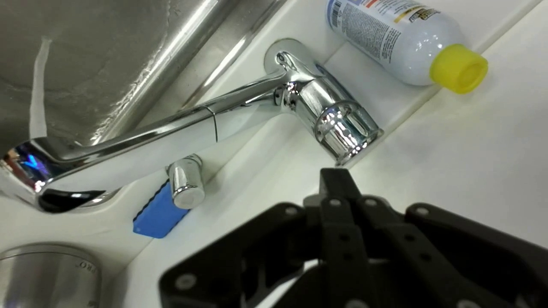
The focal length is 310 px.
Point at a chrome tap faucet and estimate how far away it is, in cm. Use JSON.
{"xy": [58, 172], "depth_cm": 21.3}
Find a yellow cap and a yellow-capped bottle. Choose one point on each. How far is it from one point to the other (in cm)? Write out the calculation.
Yellow cap: at (459, 67), depth ≈ 24.4 cm
Yellow-capped bottle: at (404, 33), depth ≈ 26.9 cm
Gap across the image ≈ 4.9 cm
Depth gap = 26.9 - 24.4 = 2.5 cm
Total distance = sqrt(gap across the image^2 + depth gap^2) = sqrt(4.9^2 + 2.5^2) = 5.5 cm
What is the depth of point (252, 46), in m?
0.384
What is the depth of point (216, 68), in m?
0.406
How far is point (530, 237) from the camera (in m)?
0.225
